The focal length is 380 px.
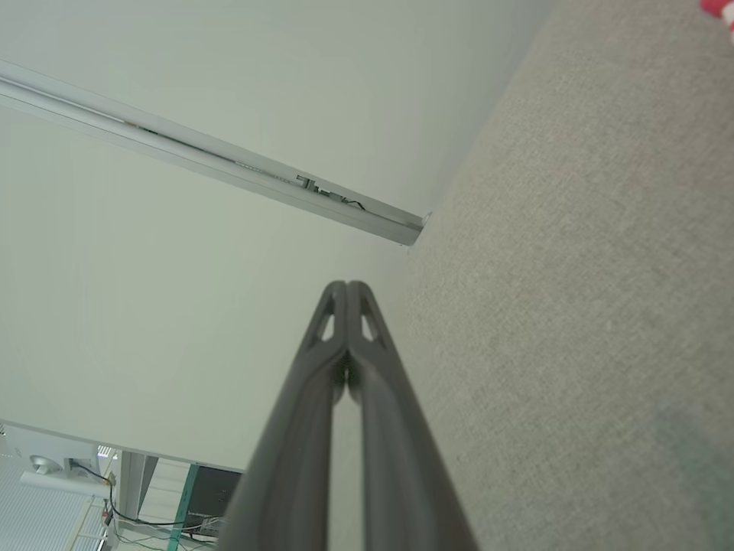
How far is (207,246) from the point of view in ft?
2.487

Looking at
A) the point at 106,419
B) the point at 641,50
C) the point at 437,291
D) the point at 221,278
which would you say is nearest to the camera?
the point at 641,50

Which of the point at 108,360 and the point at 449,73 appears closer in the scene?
the point at 449,73

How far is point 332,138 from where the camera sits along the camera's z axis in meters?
0.659

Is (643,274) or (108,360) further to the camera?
(108,360)

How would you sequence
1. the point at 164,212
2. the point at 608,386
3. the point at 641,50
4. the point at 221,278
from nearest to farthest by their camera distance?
the point at 608,386
the point at 641,50
the point at 164,212
the point at 221,278

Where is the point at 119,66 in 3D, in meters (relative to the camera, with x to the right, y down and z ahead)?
(-0.399, -0.337, 0.572)

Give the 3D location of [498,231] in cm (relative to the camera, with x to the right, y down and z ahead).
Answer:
(9.5, -3.2, 27.5)

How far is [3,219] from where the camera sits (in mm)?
697

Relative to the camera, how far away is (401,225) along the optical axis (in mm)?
759

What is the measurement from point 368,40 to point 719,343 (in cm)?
60.5

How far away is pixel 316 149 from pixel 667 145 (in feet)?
1.880

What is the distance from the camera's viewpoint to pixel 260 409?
1053mm

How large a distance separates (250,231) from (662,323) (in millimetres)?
700

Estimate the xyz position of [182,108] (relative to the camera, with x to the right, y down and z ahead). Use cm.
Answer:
(-31.3, -28.4, 61.3)

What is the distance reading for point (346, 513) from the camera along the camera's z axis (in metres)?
0.364

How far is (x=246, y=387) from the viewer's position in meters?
0.999

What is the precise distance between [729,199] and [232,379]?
1.016m

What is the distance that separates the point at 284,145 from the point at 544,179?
52.2 cm

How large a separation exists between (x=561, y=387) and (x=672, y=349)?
0.053 m

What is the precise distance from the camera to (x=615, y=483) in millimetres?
151

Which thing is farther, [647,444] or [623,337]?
[623,337]

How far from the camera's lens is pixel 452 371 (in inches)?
10.74
